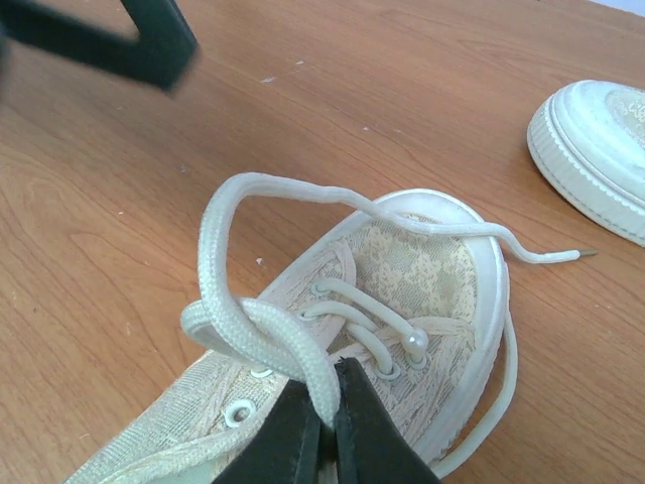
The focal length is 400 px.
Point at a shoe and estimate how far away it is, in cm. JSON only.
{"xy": [586, 136], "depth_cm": 23.5}
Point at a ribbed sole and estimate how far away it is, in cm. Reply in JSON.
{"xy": [560, 163], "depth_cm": 24.9}
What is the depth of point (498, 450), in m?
0.170
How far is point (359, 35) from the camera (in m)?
0.390
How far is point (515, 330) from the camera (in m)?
0.204
